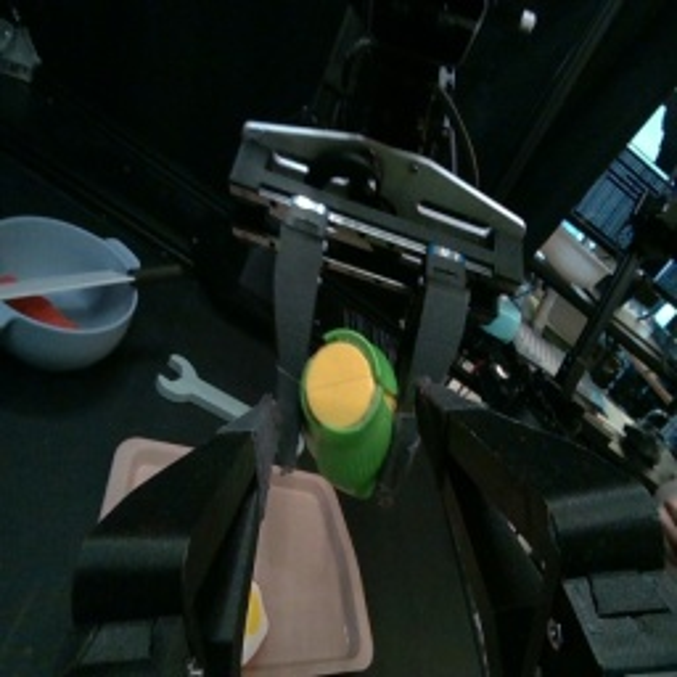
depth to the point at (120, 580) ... 2.7 inches
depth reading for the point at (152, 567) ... 2.7 inches
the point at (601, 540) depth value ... 2.8 inches
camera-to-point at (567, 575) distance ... 2.8 inches
